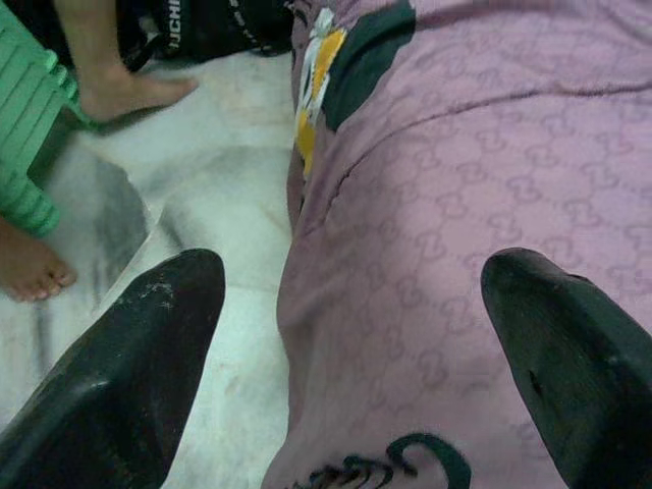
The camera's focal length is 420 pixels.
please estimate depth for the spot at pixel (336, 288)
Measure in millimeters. That's 243 mm.
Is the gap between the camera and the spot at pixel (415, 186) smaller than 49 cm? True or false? True
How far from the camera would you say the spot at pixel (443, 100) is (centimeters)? The spot at pixel (443, 100) sits about 23.1 cm away.
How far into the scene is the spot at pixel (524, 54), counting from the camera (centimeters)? I'd estimate 23.9 cm.
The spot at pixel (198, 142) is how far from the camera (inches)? About 33.1 in from the camera.
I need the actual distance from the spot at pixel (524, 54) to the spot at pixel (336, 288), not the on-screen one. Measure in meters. Around 0.175 m, point to point.
